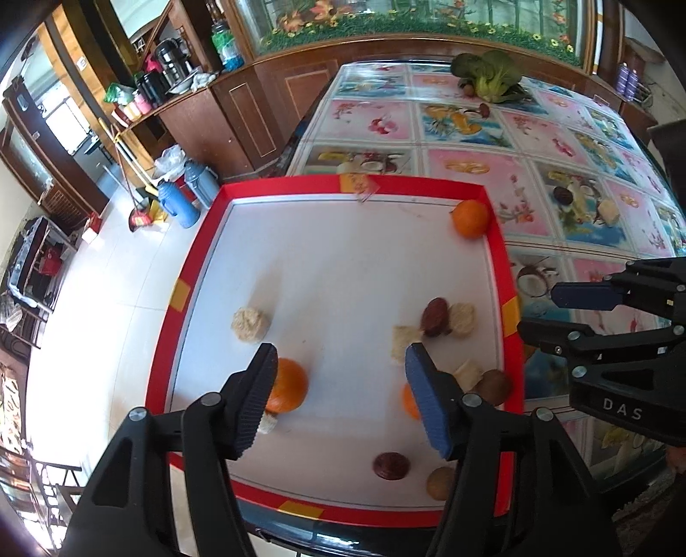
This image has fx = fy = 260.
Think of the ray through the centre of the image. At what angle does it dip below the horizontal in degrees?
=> 60°
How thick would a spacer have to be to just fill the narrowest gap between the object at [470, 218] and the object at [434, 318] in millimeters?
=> 63 millimetres
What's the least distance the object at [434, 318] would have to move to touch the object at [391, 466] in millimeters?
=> 78 millimetres
